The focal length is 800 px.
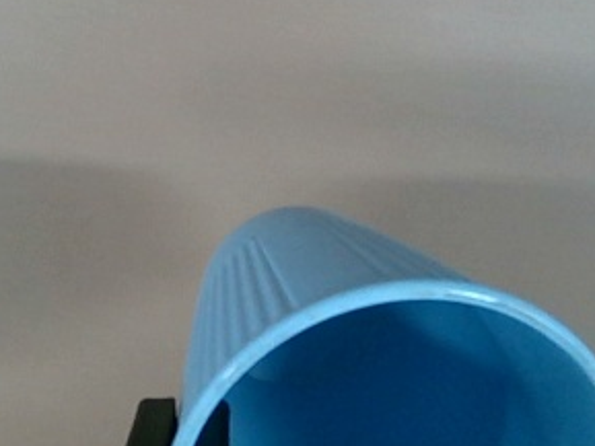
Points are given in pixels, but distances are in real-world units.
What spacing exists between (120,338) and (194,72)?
0.12m

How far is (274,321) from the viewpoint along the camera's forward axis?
125mm

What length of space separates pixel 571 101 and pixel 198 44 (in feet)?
0.52

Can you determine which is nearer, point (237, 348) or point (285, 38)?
point (237, 348)

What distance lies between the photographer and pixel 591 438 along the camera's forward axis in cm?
15.1

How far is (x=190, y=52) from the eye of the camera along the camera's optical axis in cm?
31.0

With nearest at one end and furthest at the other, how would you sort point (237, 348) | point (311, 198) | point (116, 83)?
1. point (237, 348)
2. point (116, 83)
3. point (311, 198)

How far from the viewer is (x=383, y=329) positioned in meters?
0.25

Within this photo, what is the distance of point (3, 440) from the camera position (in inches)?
13.16

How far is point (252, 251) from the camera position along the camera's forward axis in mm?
230

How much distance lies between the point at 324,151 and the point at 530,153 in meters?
0.09

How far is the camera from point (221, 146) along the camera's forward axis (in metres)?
0.32

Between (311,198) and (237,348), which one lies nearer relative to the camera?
(237,348)

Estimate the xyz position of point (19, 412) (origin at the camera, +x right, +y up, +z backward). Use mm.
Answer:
(-118, -80, -333)

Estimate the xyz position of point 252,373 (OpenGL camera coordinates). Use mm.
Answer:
(-16, -50, -270)

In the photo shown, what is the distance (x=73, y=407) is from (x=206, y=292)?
13.3 centimetres

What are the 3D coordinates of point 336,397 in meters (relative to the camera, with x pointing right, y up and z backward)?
(0.011, -0.053, -0.246)

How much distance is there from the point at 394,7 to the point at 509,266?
0.12 meters

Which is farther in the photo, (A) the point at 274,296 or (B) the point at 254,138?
(B) the point at 254,138

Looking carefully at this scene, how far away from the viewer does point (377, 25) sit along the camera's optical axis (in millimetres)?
320

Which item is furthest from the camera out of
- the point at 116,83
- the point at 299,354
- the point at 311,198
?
the point at 311,198

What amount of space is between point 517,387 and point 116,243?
0.19m

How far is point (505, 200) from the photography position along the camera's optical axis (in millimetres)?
346
